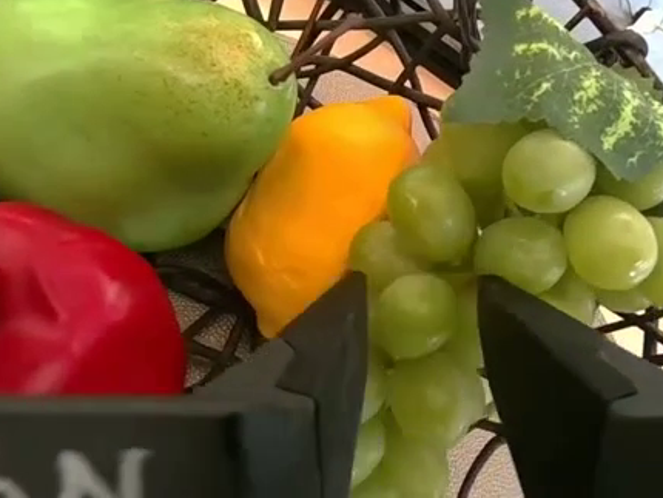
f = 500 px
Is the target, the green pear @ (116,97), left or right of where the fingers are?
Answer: I'd say left.
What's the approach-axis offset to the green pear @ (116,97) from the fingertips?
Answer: 13 millimeters along the approach axis.
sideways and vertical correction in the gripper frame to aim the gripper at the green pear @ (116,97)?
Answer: The gripper should go 66 millimeters to the left and 43 millimeters up.
